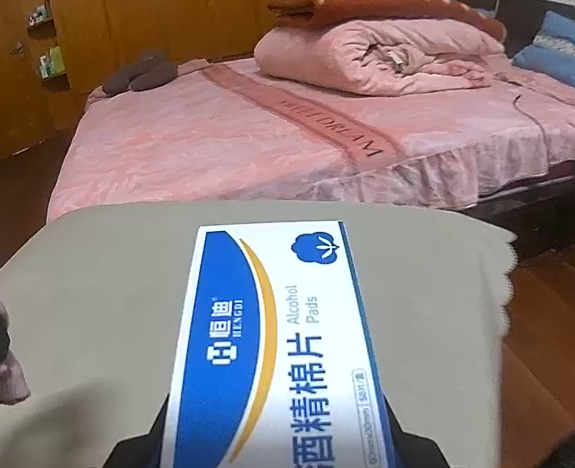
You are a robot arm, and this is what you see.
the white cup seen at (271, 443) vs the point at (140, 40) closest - not in this picture
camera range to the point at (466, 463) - 20 cm
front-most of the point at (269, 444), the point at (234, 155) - the point at (269, 444)
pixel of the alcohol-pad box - (275, 361)
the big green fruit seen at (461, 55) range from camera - no big green fruit visible
